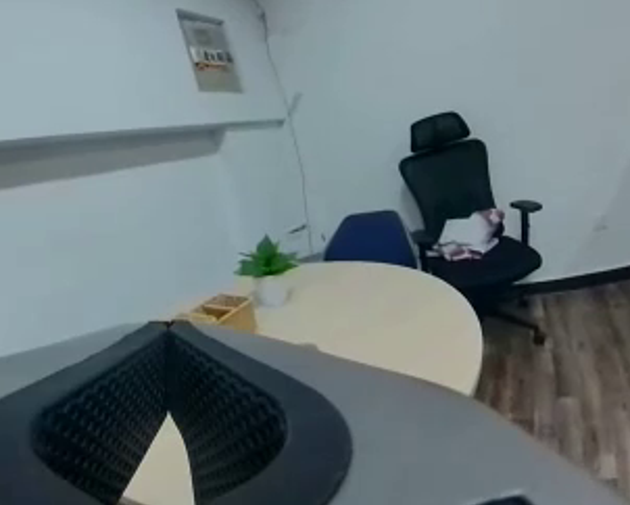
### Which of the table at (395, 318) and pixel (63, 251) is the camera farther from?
Pixel (63, 251).

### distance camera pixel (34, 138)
~74 cm.

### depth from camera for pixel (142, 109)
~113 cm.

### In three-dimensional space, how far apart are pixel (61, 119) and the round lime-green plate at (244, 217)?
Can't see any round lime-green plate.

